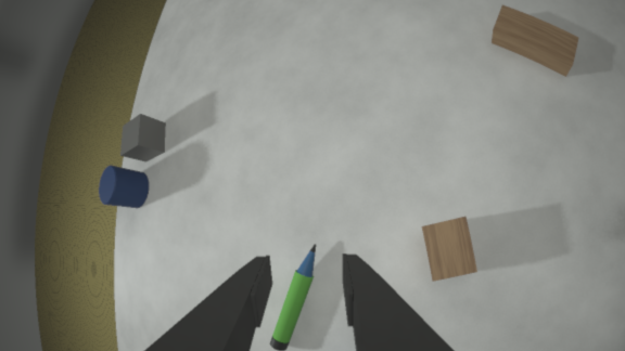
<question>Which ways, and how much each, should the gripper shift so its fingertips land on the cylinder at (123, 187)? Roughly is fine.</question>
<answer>left 219 mm, then up 16 mm, then forward 157 mm</answer>
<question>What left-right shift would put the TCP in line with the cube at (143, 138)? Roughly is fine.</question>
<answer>left 194 mm</answer>
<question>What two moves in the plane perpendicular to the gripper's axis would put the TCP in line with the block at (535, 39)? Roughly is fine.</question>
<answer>right 165 mm, then up 149 mm</answer>
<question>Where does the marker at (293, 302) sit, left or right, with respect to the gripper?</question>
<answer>left</answer>
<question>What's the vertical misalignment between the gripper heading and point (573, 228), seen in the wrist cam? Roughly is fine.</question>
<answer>up 15 mm</answer>
